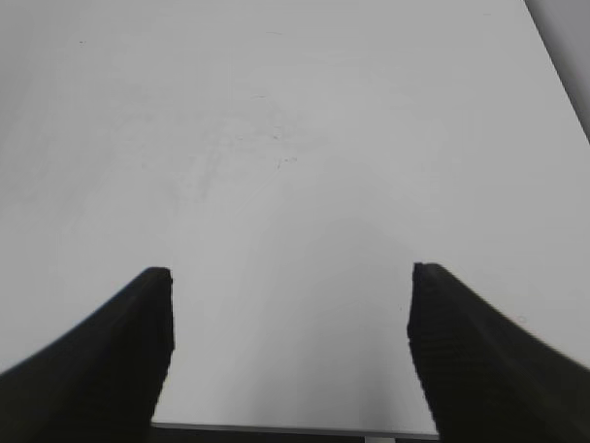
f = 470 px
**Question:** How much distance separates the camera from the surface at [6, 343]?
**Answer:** It's about 0.360 metres away.

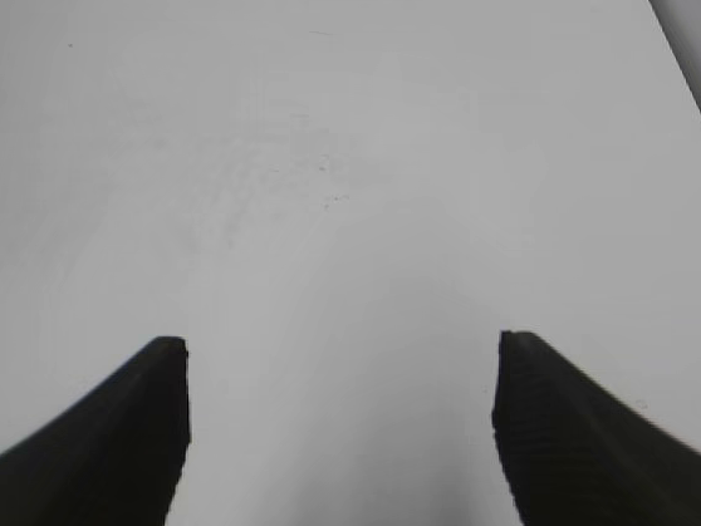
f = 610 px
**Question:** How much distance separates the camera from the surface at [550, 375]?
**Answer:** It's about 0.099 metres away.

